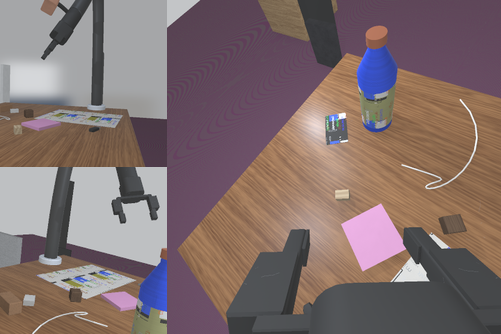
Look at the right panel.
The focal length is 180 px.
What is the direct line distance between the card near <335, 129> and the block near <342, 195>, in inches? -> 6.8 in.
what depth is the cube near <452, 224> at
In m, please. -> 0.296 m.
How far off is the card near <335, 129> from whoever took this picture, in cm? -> 45.0 cm.
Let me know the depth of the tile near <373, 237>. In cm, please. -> 33.1 cm.
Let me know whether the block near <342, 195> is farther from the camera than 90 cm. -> No.
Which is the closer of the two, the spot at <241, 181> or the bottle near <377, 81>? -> The bottle near <377, 81>.
